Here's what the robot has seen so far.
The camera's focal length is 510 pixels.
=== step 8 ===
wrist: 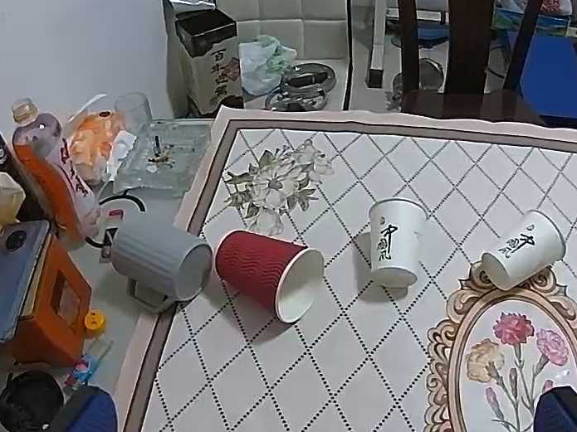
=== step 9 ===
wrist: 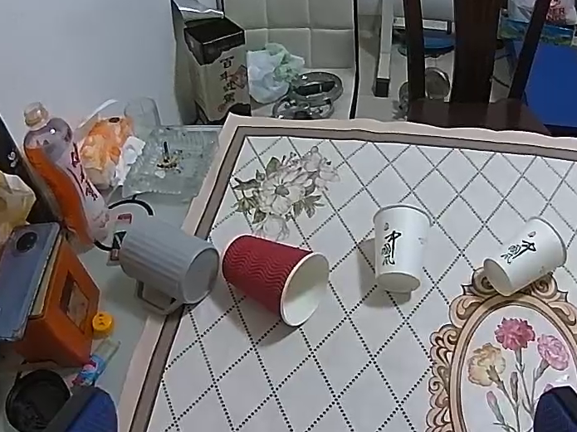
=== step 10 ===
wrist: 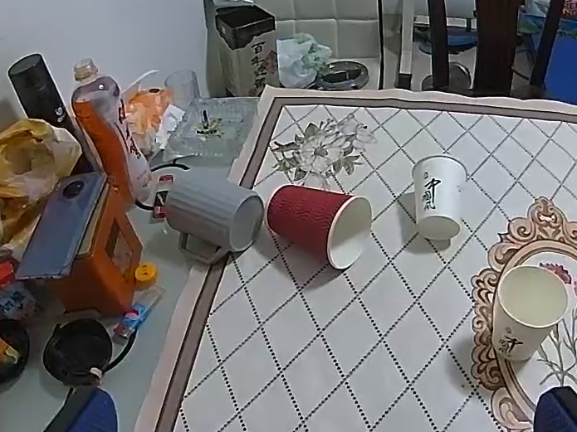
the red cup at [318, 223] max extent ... 4.9 in
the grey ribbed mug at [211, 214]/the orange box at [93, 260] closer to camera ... the orange box
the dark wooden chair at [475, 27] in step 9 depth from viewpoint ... 47.9 in
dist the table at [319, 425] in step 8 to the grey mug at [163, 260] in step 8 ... 9.7 in
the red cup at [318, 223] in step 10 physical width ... 2.9 in
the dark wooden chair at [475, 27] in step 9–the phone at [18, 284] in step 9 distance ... 47.3 in
